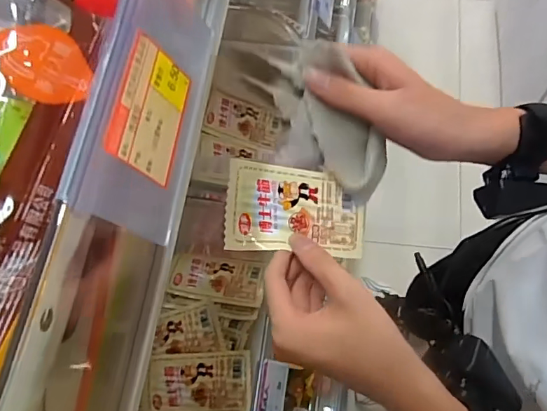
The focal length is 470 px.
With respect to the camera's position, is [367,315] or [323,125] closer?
[367,315]

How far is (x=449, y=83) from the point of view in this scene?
2.128 m

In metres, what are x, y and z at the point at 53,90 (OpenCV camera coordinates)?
(-0.079, -0.041, 0.180)

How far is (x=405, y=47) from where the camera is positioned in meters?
2.120

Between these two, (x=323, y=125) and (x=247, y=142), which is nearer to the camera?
(x=323, y=125)

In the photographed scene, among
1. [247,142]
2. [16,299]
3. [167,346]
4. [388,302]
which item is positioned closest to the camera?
[16,299]

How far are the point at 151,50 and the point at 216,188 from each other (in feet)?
1.354

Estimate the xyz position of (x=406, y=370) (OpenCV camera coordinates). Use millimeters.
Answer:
(90, 112, 302)

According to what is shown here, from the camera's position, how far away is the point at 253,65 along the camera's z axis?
14.03 inches

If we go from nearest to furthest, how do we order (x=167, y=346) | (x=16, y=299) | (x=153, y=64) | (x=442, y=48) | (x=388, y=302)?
(x=16, y=299) < (x=153, y=64) < (x=167, y=346) < (x=388, y=302) < (x=442, y=48)

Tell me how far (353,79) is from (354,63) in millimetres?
13

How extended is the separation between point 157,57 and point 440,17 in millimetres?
2165

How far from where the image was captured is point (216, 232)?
0.577 m

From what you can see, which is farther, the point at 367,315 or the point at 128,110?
the point at 367,315

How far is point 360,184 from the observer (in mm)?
370

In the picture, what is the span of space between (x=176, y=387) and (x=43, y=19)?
0.392 metres

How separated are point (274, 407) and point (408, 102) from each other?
0.300m

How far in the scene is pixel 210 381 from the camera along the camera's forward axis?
19.16 inches

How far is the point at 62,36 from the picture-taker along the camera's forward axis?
0.627ft

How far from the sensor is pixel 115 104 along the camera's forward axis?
0.165m

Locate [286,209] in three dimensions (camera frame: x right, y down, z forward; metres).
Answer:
(0.011, 0.003, 0.367)

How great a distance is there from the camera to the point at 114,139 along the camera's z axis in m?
0.163

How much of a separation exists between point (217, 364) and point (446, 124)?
1.089 feet
